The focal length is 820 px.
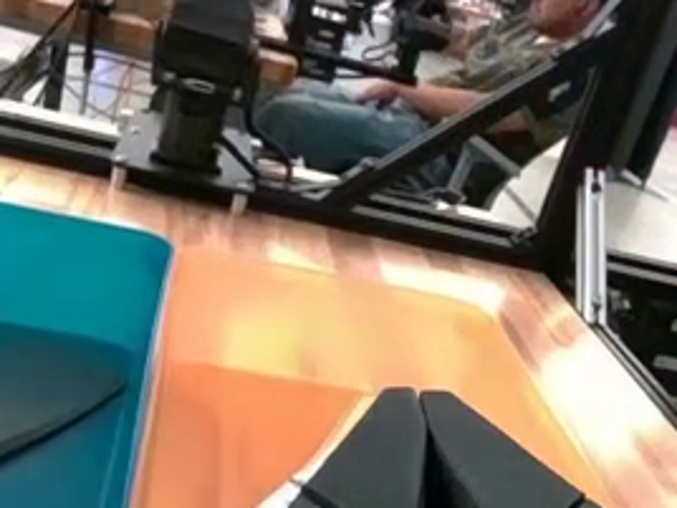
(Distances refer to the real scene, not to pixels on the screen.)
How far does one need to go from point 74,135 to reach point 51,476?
1.660 ft

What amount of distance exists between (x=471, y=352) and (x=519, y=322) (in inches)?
7.93

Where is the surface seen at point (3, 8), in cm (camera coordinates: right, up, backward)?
(-57.6, 42.1, -143.0)

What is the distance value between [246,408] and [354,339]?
0.317 ft

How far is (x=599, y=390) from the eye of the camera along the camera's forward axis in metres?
0.612

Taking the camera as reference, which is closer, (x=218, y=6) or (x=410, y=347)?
(x=410, y=347)

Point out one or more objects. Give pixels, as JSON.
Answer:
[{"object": "person", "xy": [544, 26]}]

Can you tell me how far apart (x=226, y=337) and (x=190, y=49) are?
30.2cm

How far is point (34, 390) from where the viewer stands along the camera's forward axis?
1.316 ft

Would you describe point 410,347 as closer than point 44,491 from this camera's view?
No

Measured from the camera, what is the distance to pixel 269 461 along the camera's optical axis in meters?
0.405

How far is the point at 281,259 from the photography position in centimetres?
69.5

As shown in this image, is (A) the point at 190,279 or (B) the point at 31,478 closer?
(B) the point at 31,478

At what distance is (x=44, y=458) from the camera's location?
36.7cm

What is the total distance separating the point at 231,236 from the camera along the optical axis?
0.715 meters

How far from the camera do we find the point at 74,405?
398mm

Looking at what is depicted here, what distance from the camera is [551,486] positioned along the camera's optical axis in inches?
2.98

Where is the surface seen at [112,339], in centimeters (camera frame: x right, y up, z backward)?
(-13.1, -5.0, -47.1)
